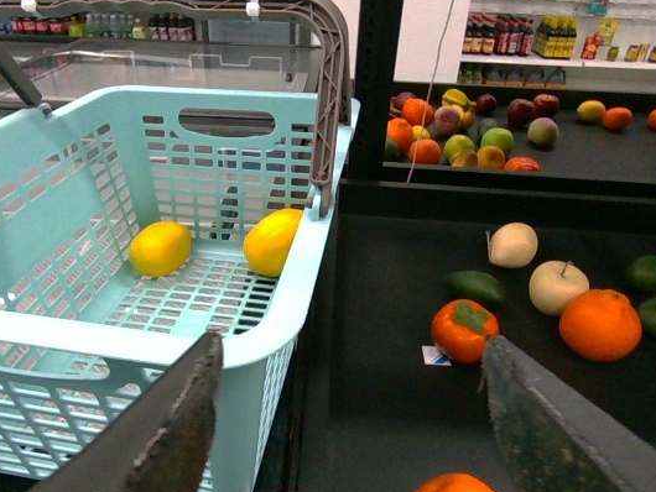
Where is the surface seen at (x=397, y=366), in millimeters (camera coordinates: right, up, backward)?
(93, -161, -665)

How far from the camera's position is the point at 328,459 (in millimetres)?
543

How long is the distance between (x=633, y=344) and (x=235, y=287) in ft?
1.729

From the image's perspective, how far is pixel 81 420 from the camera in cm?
26.5

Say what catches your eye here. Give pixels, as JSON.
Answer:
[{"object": "pale teal plastic basket", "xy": [61, 328]}]

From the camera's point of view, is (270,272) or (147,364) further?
(270,272)

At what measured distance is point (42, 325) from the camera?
199 millimetres

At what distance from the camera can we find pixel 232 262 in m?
0.567

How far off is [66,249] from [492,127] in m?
1.264

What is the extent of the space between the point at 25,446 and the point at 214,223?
318mm

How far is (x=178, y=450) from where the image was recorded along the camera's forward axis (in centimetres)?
8.3

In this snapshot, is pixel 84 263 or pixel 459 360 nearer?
pixel 84 263

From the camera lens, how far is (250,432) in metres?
0.266

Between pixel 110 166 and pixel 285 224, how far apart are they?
19.5cm

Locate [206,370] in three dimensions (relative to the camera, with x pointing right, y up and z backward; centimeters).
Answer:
(-2.3, -2.3, -9.1)

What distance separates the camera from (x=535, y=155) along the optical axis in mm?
1382

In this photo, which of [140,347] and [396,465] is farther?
[396,465]

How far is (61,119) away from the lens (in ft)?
1.447
